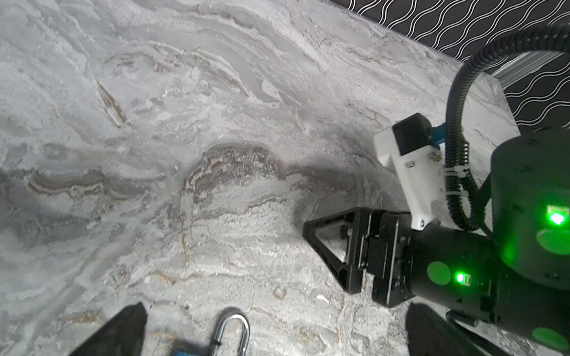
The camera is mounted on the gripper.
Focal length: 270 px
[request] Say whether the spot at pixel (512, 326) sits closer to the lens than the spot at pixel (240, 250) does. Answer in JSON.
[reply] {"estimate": true}
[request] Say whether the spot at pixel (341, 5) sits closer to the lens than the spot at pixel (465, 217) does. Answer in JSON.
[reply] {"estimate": false}
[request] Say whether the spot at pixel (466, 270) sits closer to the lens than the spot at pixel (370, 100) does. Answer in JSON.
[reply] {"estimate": true}
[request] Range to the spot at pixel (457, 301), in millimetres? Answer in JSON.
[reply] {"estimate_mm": 198}
